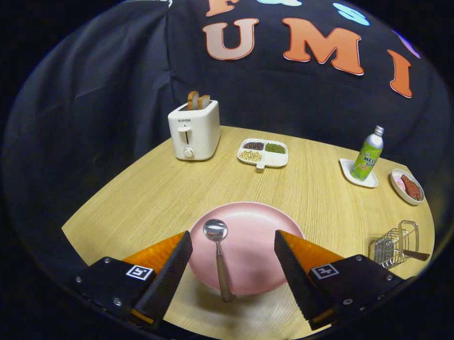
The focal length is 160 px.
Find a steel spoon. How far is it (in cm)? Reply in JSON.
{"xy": [218, 252], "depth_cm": 22.9}
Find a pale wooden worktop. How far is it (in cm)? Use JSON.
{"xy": [151, 197], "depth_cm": 33.8}
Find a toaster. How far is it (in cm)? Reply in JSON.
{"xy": [194, 130], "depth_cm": 40.3}
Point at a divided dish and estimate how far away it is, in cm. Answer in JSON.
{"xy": [263, 152], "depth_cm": 49.4}
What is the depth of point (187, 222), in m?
0.289
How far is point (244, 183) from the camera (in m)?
0.393
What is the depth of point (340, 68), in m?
0.409
